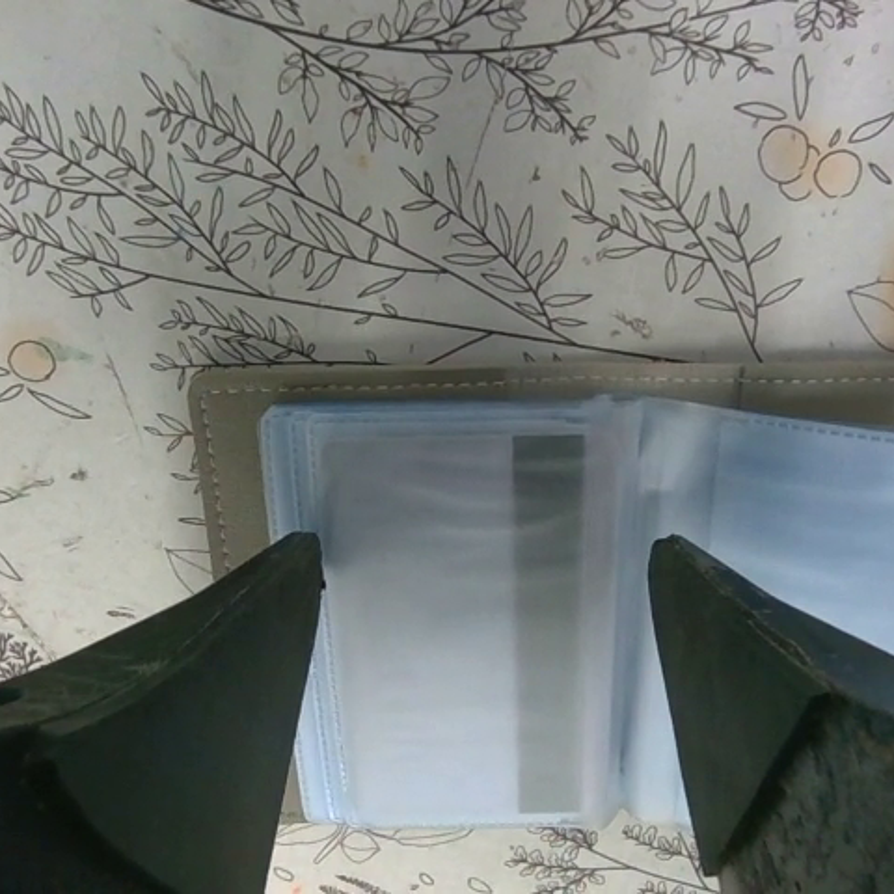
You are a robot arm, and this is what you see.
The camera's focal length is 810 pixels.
1. Estimate depth: the card holder at (x=488, y=507).
5.8 inches
